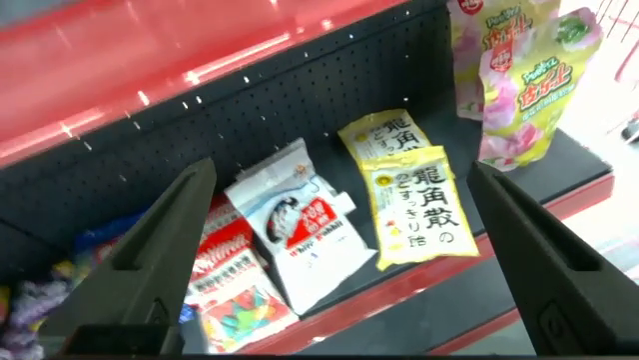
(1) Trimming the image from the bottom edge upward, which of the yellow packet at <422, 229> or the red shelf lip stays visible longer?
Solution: The red shelf lip.
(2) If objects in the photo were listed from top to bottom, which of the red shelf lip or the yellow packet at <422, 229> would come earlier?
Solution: The red shelf lip.
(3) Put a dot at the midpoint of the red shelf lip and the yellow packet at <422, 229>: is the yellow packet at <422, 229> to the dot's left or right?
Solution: Right.
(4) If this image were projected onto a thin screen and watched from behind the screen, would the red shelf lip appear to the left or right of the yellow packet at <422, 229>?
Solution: Right.
